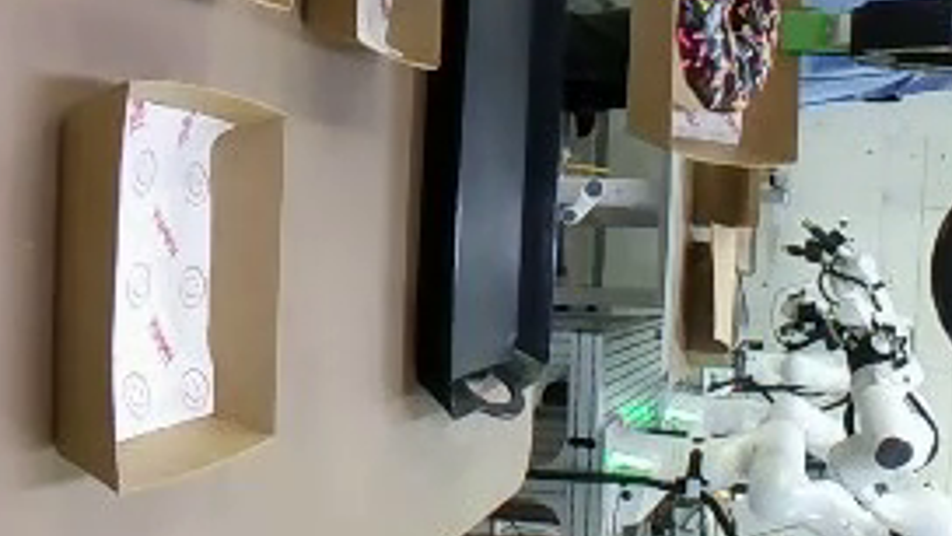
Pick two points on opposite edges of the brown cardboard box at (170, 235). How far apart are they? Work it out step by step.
Real size ≈ 15.7 cm
Opposite edges: (165, 482), (174, 86)
Apparent size = √((174 - 165)² + (482 - 86)²) = 396 px
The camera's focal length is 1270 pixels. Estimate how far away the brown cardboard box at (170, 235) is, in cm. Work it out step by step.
Distance = focal length · real size / apparent size = 1270 · 15.7 / 396 = 50.4 cm
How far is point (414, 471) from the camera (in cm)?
85.7
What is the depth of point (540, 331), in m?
1.048
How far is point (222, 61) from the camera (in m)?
0.555
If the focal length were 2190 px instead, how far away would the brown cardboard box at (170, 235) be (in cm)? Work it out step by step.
Distance = focal length · real size / apparent size = 2190 · 15.7 / 396 = 86.8 cm
